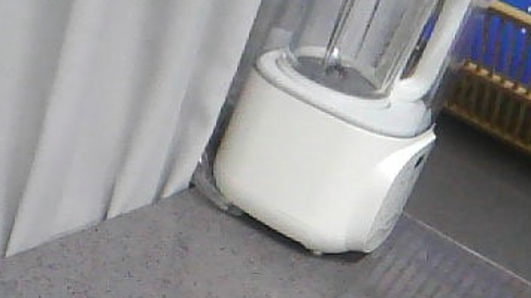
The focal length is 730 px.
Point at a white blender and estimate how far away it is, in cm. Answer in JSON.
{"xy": [328, 139], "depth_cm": 74.5}
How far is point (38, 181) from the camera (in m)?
0.616
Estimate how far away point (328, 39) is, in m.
0.791
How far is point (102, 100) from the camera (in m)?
0.652
